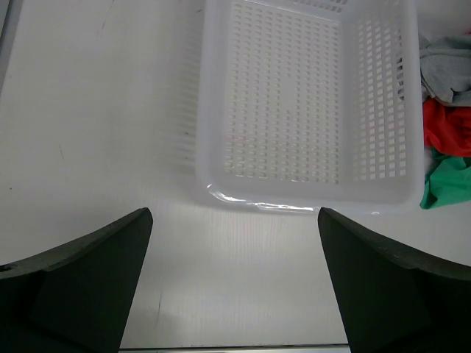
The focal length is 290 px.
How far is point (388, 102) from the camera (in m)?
0.371
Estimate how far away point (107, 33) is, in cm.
37.0
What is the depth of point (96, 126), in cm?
35.2
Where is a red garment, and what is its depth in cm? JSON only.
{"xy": [447, 124], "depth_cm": 45.8}
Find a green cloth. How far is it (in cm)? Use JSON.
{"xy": [449, 182], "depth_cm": 44.7}
